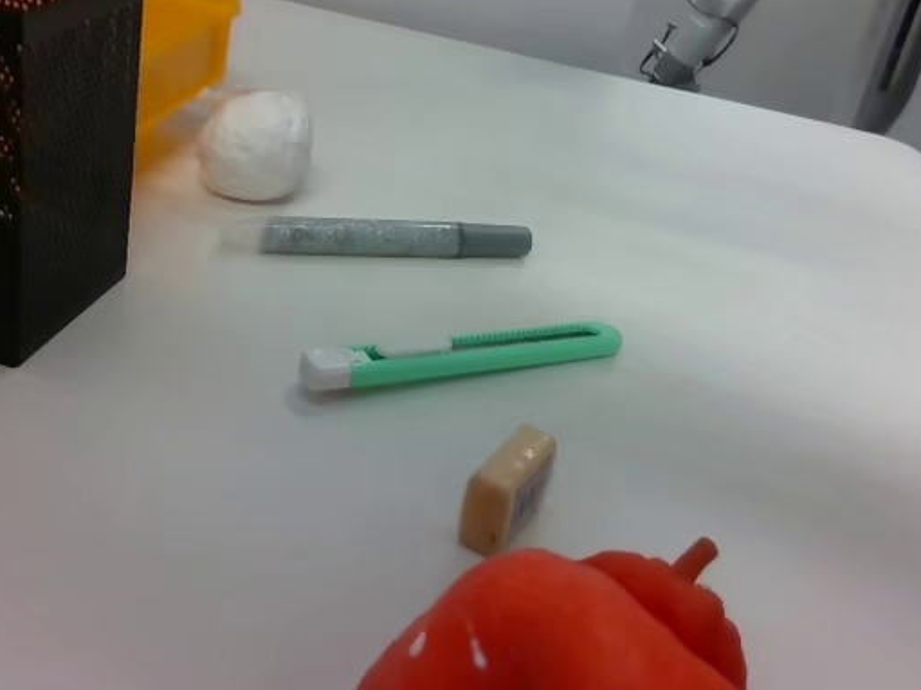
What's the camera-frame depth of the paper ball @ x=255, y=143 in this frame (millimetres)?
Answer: Its depth is about 450 mm.
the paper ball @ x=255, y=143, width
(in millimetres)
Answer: Somewhere near 48 mm.
